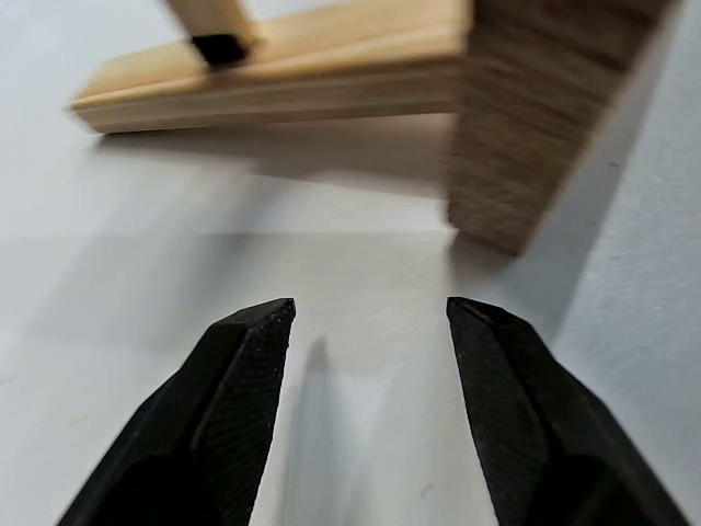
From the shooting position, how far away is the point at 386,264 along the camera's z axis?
0.122m

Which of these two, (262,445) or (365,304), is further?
(365,304)

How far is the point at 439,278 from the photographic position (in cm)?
11.4

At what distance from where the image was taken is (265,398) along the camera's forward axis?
0.079 metres

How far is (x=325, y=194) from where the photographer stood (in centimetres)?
14.4

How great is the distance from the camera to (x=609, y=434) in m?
0.054

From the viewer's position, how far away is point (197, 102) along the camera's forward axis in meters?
0.157

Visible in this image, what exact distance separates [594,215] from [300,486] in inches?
4.98

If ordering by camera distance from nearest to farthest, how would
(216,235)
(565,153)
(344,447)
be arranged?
(565,153) → (344,447) → (216,235)

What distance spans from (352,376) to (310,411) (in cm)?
1.8

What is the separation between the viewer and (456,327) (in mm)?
93

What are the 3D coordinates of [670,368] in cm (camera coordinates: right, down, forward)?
(8.2, 2.2, 8.7)

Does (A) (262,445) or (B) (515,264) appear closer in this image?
(A) (262,445)

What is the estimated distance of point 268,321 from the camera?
0.081 metres

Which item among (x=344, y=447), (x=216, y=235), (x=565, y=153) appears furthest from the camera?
(x=216, y=235)

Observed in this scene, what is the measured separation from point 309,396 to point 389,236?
6.4 centimetres

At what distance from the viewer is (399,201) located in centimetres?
13.1

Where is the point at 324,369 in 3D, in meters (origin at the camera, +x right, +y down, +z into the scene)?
(-0.012, 0.029, 0.113)

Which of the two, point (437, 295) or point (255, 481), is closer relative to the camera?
point (255, 481)

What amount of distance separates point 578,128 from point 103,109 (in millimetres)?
233

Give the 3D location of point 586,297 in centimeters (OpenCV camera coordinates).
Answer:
(6.8, 0.4, 9.9)

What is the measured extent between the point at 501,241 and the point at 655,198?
5.0 centimetres
